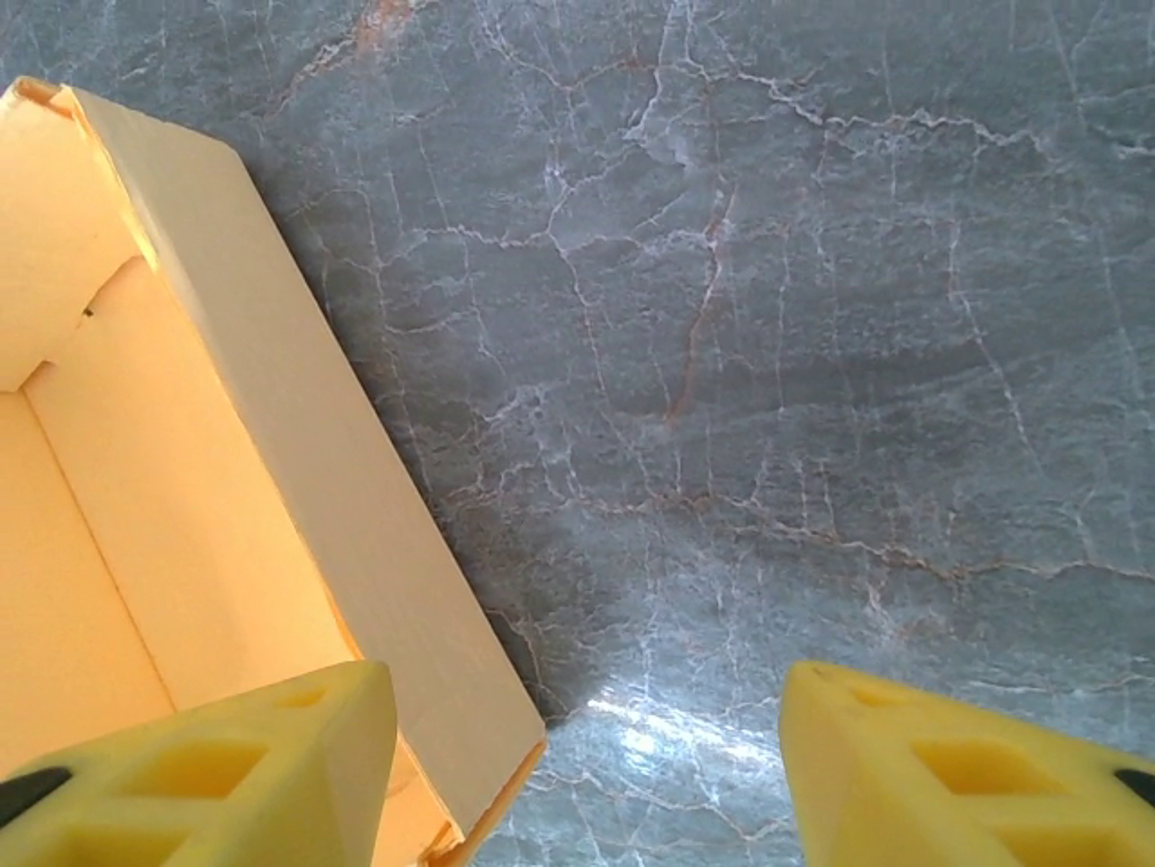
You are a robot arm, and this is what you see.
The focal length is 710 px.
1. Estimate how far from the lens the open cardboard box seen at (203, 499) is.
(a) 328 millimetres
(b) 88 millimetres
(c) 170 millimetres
c
